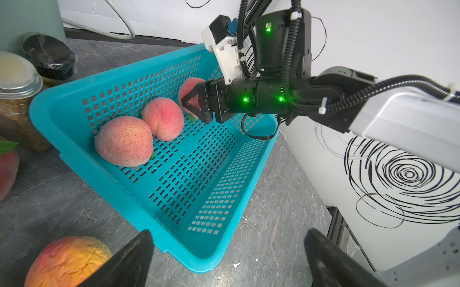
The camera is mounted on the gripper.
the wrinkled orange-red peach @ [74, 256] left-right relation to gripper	left
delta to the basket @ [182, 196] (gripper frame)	left 8.6 cm; down 13.2 cm; forward 16.9 cm
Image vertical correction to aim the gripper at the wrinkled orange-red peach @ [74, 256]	down
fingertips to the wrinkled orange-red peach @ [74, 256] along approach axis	3.4 cm
